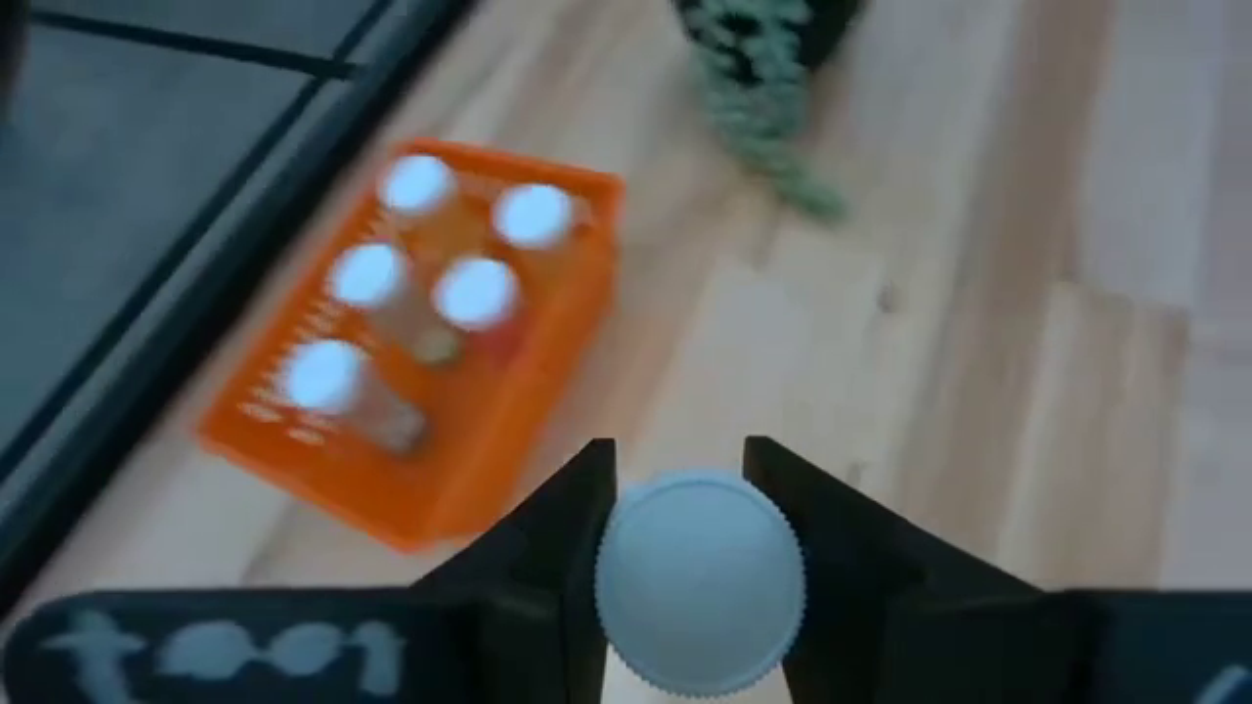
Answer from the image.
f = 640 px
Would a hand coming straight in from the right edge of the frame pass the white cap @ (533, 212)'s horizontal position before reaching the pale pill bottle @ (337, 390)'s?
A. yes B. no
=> A
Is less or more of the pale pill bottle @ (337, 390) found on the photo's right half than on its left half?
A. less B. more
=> A
